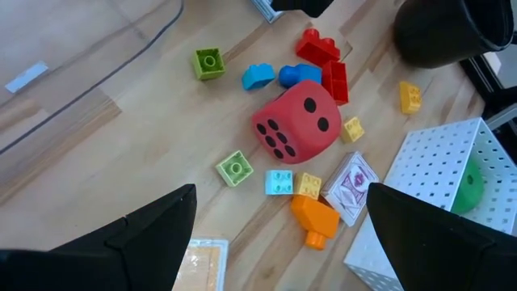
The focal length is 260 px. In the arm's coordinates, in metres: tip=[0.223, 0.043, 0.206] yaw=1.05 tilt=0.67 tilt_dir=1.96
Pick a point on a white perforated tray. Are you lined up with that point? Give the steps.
White perforated tray: at (436, 186)
Going straight down, the gripper lands at: (187, 193)
Gap right in the picture ~ 0.322 m
Gap up in the picture ~ 0.009 m
Picture right, in the arm's axes = (cos(yaw), sin(yaw)) = (cos(1.05), sin(1.05)) = (0.498, 0.867)
Picture up, in the arm's axes = (-sin(yaw), cos(yaw)) = (-0.867, 0.498)
Move = gap right * picture right + gap up * picture up = 0.322 * (0.498, 0.867) + 0.009 * (-0.867, 0.498) = (0.153, 0.284) m
Goal = tip + move = (0.223, 0.043) + (0.153, 0.284) = (0.376, 0.327) m
Length of the move = sqrt(0.153**2 + 0.284**2) = 0.323 m
Lined up (within 0.02 m)? 0.323 >= 0.02, so no
